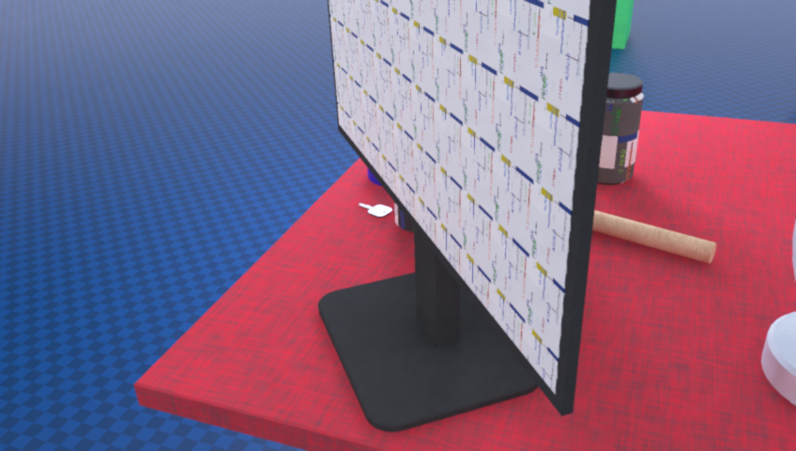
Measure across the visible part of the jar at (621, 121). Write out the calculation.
Actual size ≈ 15.0 cm
Opposite edges: (615, 185), (627, 74)
Size in the image = √((627 − 615)² + (185 − 74)²) = 112 px
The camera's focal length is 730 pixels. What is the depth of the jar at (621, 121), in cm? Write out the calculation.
Distance from the camera = focal length × actual size / size in the image = 730 × 15.0 / 112 = 97.8 cm
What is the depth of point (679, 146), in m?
1.13
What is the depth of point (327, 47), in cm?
390.6
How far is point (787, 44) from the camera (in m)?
3.63
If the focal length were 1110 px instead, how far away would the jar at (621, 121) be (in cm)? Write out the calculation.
Distance from the camera = focal length × actual size / size in the image = 1110 × 15.0 / 112 = 148.7 cm
